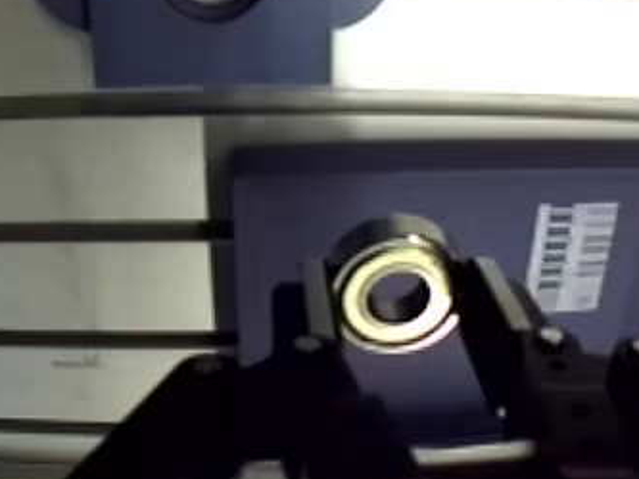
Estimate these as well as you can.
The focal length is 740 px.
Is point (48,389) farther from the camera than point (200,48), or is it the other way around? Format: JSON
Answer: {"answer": "point (48,389)"}
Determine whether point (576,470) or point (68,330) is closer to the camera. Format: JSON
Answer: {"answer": "point (576,470)"}
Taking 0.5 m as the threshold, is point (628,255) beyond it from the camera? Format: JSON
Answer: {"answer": false}
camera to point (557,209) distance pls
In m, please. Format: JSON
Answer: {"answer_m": 0.278}
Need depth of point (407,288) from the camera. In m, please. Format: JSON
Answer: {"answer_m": 0.192}
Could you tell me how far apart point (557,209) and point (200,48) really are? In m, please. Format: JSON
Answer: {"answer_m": 0.150}
